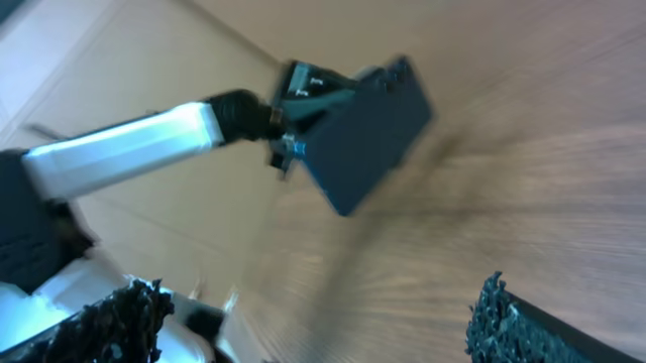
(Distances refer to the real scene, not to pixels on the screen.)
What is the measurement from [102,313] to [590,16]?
49.1 cm

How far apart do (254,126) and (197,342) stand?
0.877 ft

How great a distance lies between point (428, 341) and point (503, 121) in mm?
265

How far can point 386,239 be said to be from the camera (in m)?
0.474

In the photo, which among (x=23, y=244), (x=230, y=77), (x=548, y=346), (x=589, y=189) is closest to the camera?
(x=548, y=346)

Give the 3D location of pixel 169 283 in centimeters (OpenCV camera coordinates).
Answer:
(-41.9, 28.8, 90.5)

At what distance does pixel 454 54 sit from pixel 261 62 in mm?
701

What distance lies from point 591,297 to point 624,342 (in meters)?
0.031

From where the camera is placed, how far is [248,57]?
1.066 m

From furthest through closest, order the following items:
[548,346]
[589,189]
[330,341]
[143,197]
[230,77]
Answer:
[230,77] > [143,197] > [330,341] > [589,189] > [548,346]

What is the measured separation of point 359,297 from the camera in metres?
0.463

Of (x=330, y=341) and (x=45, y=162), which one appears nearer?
(x=45, y=162)

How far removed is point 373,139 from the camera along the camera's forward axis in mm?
281

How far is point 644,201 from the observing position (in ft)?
0.775

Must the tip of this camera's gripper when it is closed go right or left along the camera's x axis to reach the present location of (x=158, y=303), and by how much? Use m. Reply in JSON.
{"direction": "left", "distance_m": 0.046}

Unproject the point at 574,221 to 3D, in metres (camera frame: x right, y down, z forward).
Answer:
(0.212, 0.034, 0.270)

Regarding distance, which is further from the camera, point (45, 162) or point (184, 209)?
point (184, 209)

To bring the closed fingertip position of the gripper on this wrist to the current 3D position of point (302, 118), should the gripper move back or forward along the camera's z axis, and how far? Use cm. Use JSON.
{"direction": "forward", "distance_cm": 23.2}

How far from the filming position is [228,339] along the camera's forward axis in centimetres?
83.0

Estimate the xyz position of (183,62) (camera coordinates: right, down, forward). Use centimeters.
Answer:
(-41.0, -35.4, 97.5)

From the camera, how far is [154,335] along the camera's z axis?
0.091 m

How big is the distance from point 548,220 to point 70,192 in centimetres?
45.6

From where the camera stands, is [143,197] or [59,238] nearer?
[59,238]

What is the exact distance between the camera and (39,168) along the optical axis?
1.032 feet

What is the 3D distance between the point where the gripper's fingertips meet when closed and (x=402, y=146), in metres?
0.230

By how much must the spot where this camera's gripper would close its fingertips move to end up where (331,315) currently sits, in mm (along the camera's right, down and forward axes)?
(18, 172, 406)

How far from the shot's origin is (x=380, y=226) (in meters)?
0.502
